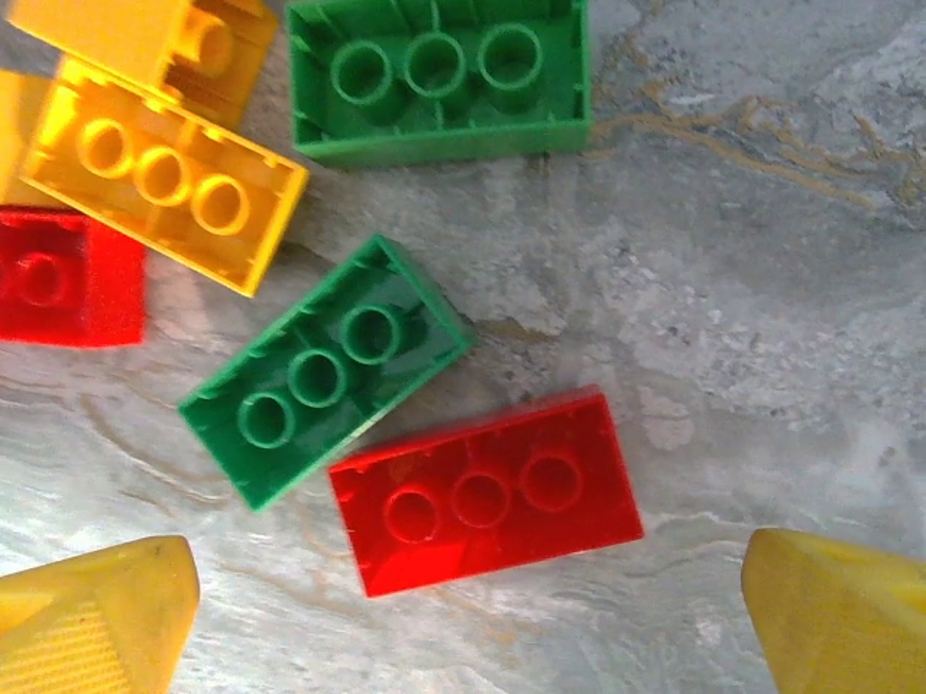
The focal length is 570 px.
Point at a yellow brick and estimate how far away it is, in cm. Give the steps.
Location: (204, 195)
Opposite edges: (130, 235), (189, 113)
Size in the image = sqrt((189 - 130)**2 + (235 - 113)**2) = 136 px
True size ~ 3.1 cm
Depth = focal length * true size / size in the image = 570 * 3.1 / 136 = 13.0 cm
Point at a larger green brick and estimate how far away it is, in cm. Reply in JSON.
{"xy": [400, 80], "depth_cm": 12.4}
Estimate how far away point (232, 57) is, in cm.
13.7
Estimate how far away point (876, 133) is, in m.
0.125
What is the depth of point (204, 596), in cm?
16.0
